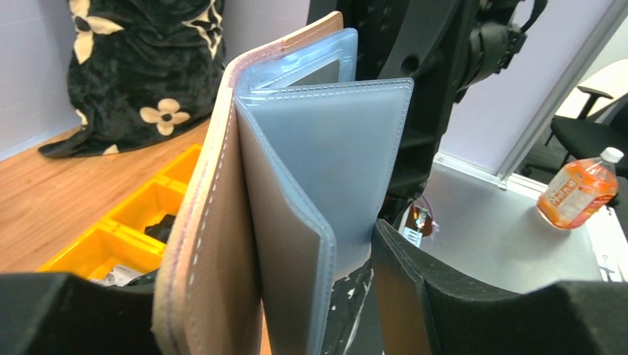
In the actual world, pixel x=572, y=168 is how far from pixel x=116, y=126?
1005 millimeters

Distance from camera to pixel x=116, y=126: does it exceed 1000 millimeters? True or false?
false

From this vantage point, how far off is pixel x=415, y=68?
139 millimeters

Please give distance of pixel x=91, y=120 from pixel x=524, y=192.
1052 millimeters

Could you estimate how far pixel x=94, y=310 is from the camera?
39 millimeters

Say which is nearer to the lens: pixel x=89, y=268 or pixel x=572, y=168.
pixel x=89, y=268

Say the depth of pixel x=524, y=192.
838 millimeters

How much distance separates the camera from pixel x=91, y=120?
672 millimeters

